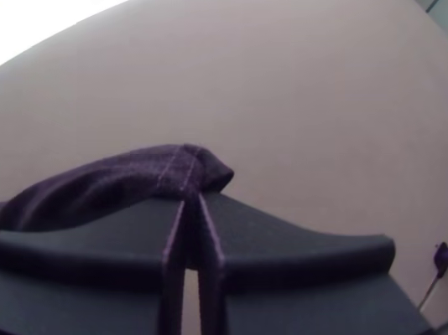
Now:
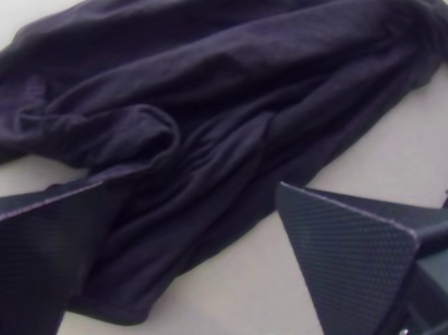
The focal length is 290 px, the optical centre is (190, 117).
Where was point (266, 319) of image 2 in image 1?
out of view
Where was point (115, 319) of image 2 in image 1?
out of view
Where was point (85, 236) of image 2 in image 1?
on the gripper
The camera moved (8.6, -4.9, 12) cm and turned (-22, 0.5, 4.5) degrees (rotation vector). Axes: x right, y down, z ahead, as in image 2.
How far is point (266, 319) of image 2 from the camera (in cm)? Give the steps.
In image 1: out of view, so can't triangulate
Depth ≈ 24.6 cm
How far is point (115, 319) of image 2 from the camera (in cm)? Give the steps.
In image 1: out of view, so can't triangulate
Depth ≈ 22.0 cm
